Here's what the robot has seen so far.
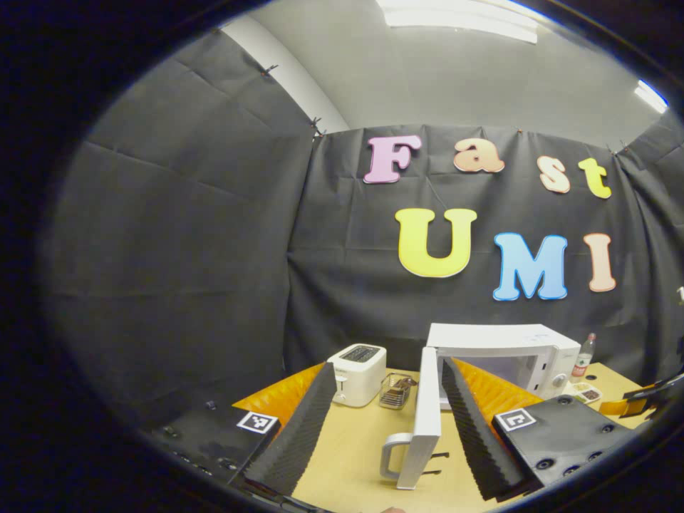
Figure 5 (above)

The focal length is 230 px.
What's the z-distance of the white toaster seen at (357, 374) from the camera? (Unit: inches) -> 21.2in
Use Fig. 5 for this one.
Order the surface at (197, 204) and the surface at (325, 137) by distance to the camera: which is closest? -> the surface at (197, 204)
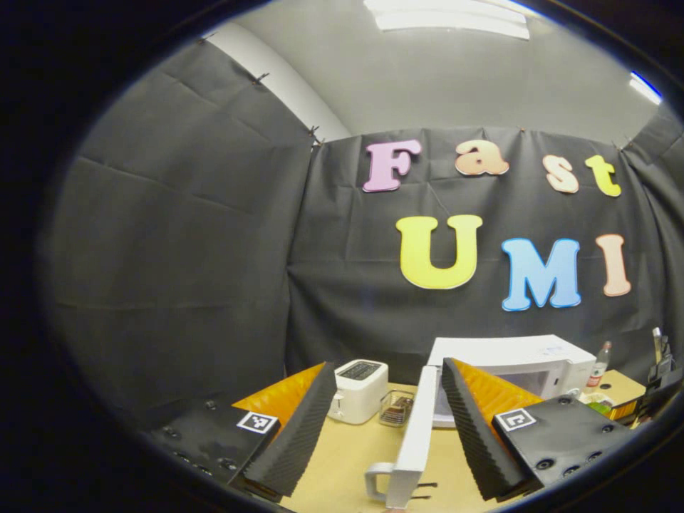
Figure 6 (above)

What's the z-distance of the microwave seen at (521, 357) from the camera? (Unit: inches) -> 14.2in
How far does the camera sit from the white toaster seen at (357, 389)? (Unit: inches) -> 19.0in
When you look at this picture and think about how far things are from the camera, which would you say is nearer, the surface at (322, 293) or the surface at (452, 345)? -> the surface at (452, 345)
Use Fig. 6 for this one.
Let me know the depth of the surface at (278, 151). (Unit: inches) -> 40.1in
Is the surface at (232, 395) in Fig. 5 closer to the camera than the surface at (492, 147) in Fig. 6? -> yep
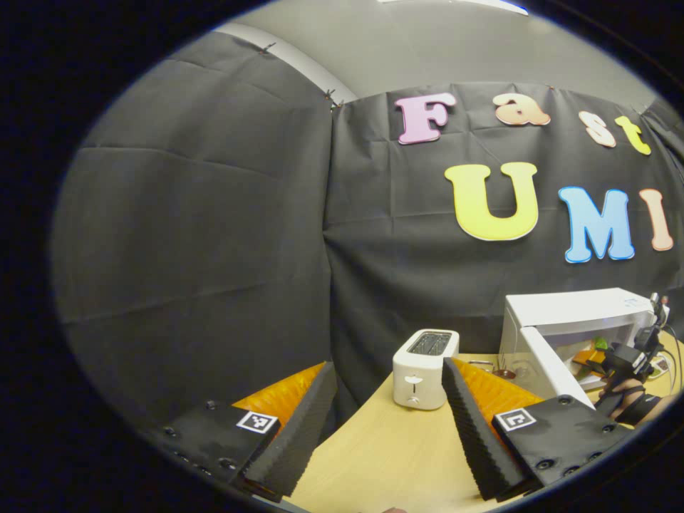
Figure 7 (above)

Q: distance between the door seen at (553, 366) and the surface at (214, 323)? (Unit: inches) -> 29.1in
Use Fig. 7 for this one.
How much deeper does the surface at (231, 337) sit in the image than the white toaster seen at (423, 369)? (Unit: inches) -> 7.0in
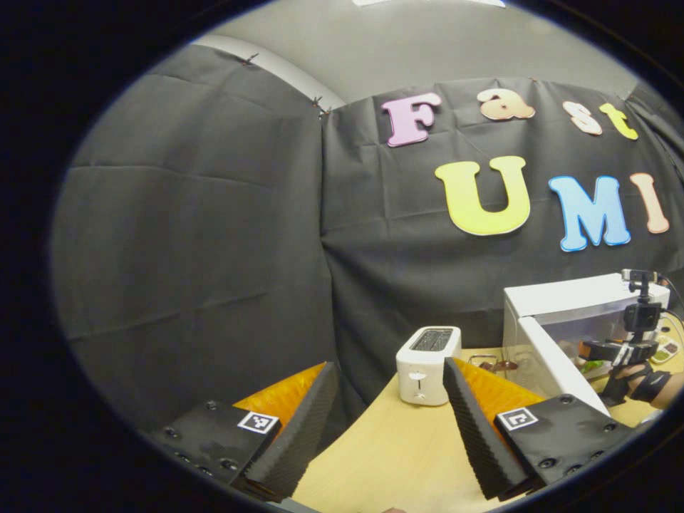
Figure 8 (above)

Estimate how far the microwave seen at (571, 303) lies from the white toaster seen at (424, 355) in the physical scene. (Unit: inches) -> 13.8in
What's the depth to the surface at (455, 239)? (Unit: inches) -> 28.0in
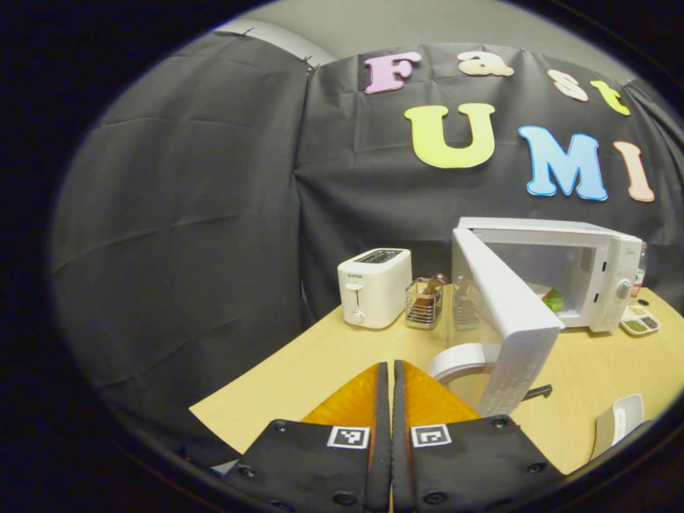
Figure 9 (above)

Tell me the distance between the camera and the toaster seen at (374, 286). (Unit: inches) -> 19.3in
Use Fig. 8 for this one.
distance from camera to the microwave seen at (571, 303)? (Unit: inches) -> 10.9in
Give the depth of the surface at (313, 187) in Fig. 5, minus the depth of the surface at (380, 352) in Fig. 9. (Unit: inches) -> 28.4in
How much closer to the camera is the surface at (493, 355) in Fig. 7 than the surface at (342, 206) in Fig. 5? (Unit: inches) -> 19.8in
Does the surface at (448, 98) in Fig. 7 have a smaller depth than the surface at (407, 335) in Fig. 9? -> nope
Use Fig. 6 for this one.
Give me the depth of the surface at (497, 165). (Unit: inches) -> 31.2in
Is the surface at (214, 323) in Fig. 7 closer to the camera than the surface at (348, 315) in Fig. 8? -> yep
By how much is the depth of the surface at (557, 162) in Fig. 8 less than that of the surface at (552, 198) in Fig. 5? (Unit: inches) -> 7.6in
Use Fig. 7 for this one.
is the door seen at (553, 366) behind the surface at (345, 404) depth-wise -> nope
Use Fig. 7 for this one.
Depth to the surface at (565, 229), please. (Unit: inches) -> 19.4in
